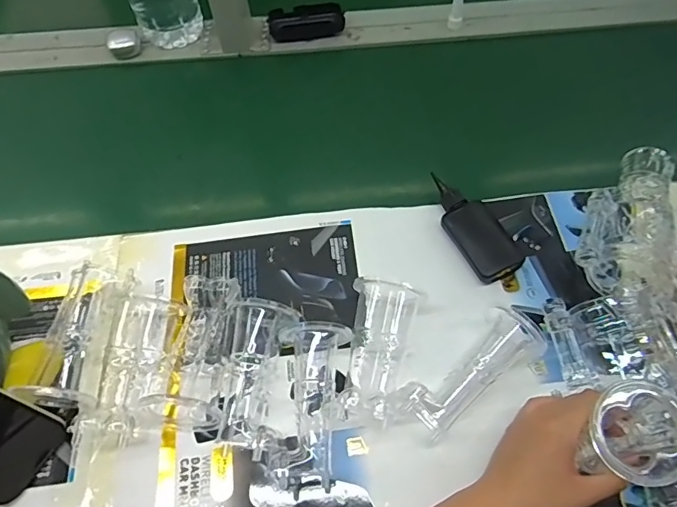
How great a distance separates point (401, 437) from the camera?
0.45m

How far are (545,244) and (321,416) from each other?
1.009 feet

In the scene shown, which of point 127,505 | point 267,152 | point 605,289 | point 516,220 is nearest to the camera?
point 127,505

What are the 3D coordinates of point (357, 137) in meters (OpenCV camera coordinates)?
(0.039, -0.229, 0.983)

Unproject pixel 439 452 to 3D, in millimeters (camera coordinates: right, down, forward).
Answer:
(91, 178, 439)

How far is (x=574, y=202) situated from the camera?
1.856 ft

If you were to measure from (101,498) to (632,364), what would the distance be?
46.6cm

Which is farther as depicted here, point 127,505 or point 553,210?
point 553,210

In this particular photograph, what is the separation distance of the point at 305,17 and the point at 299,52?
0.170 feet

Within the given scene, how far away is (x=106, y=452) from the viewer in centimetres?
45.3

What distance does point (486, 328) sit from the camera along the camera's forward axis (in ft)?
1.57

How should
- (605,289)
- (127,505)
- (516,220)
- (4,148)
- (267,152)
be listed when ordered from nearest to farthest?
1. (127,505)
2. (605,289)
3. (516,220)
4. (267,152)
5. (4,148)

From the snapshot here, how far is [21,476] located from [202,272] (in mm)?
238

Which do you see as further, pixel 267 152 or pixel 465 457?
pixel 267 152

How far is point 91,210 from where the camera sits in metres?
1.35

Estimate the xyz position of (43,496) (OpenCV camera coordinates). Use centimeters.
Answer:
(-25.0, 20.8, 43.6)

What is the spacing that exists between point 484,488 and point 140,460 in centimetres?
29.6

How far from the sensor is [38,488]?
1.444ft

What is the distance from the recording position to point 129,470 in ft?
1.46

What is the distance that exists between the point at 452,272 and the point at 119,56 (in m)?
0.57

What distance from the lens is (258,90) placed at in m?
0.90

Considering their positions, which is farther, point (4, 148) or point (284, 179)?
point (4, 148)

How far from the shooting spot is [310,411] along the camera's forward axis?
45.4cm
